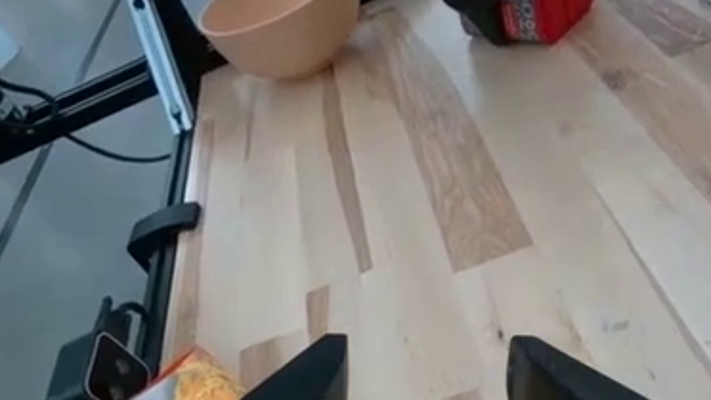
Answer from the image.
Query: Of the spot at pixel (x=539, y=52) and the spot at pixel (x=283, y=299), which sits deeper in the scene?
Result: the spot at pixel (x=539, y=52)
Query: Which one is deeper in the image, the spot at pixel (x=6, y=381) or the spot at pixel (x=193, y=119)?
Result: the spot at pixel (x=6, y=381)
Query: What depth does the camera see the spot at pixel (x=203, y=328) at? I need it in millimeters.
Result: 387 millimetres
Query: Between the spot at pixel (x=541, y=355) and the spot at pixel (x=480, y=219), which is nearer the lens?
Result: the spot at pixel (x=541, y=355)
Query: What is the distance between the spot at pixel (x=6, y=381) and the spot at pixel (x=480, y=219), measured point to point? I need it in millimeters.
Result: 1941 millimetres
